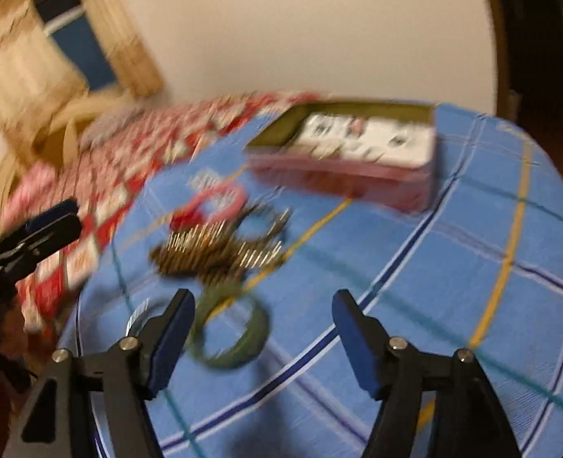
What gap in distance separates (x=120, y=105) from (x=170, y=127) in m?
1.35

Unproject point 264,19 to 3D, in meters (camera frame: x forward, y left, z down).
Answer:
(1.197, 0.072, -1.341)

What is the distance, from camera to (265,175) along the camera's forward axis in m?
0.27

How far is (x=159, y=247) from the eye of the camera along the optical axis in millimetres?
221

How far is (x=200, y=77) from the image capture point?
6.489 feet

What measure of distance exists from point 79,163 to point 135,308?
149.5 centimetres

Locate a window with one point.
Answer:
(62, 43)

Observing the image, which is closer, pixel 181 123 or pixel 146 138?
pixel 181 123

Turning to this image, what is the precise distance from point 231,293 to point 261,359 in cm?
6.2

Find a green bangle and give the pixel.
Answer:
(237,337)

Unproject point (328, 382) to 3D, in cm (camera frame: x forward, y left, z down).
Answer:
(12.3, -2.9, 8.7)

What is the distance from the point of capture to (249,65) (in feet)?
5.14

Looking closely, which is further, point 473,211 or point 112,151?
point 112,151

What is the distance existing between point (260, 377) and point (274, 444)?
0.04 metres

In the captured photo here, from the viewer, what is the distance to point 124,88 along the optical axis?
1599 mm

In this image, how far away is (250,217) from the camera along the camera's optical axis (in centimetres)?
25.3

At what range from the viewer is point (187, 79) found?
2.08 metres

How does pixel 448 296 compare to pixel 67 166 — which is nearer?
pixel 448 296

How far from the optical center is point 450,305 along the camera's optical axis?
129 mm
